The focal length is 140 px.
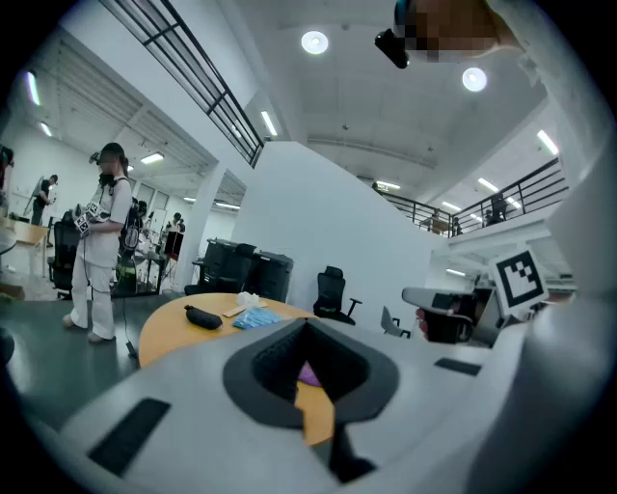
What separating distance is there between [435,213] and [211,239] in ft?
19.954

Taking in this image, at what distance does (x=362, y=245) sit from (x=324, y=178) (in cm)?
149.2

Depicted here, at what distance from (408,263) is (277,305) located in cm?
244.4

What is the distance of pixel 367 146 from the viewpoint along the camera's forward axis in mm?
4728

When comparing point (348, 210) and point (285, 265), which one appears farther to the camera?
point (348, 210)

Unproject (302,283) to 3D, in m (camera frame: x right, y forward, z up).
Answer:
(-0.069, 2.507, -0.653)

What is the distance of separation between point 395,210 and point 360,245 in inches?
38.69

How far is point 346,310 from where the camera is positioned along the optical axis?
2.349 metres

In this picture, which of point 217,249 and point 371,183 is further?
point 371,183

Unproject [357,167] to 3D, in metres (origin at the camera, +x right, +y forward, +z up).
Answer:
(2.364, 6.060, 3.651)

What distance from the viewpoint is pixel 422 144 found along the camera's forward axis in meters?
3.449

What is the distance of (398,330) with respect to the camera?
133.1cm

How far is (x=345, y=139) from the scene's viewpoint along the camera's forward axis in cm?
484.5

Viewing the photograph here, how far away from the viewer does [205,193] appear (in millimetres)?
2031

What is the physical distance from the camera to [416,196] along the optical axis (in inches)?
224.72

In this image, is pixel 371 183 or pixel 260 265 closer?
pixel 260 265

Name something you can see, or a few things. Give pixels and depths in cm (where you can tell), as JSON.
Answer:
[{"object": "purple cloth", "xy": [306, 372]}, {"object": "table", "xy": [182, 334], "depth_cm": 38.9}]

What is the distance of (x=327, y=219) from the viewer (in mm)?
2585
